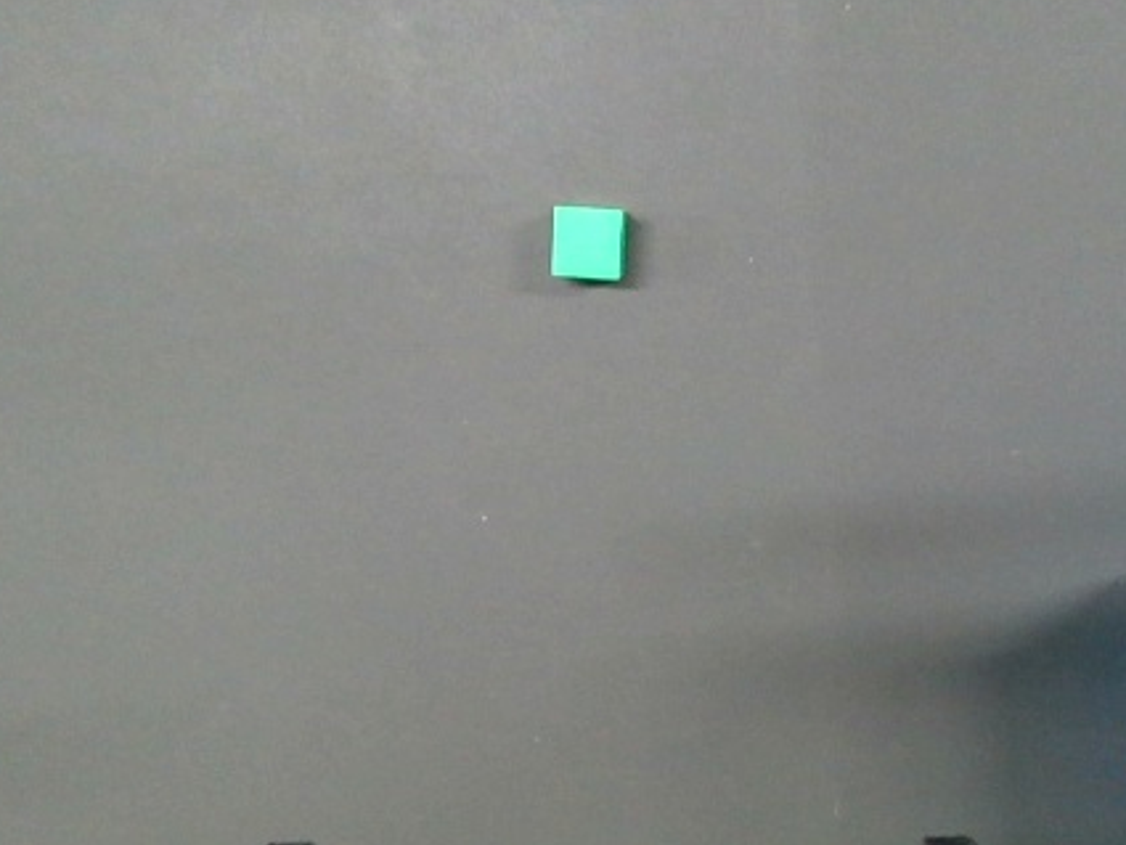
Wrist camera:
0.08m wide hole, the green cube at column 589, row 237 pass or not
Yep
